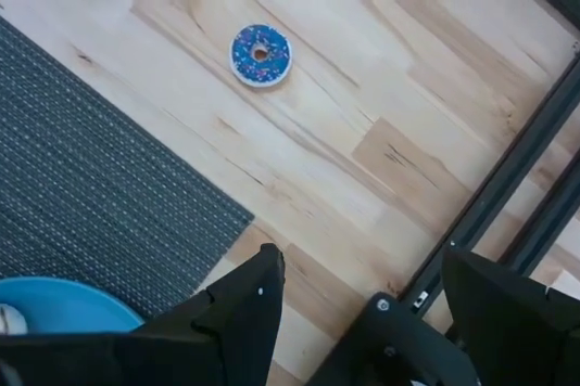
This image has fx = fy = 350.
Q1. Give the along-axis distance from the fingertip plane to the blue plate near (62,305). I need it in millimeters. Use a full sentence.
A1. Ignoring sideways offset, the blue plate near (62,305) is ahead of the fingertips along the tool axis by 123 mm.

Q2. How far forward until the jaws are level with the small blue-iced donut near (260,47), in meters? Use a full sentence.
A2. In the gripper's forward direction, the gap from the tips to the small blue-iced donut near (260,47) measures 0.207 m.

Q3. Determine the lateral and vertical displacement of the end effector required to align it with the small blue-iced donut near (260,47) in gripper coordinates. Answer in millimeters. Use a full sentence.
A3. In the tool frame, pointing the fingers straight at the small blue-iced donut near (260,47) calls for a shift of 67 mm left and 70 mm up.

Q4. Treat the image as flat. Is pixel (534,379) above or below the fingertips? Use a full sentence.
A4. Pixel (534,379) appears below the fingertips in the image.

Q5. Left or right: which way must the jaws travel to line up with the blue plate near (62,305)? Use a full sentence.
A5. To reach the blue plate near (62,305), the hand has to go left.

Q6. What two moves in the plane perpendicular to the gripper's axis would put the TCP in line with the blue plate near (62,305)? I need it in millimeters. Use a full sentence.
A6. The in-plane displacement from the gripper axis to the blue plate near (62,305) amounts to 215 mm left and 114 mm down.

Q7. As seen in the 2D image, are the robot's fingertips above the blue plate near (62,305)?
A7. Yes.

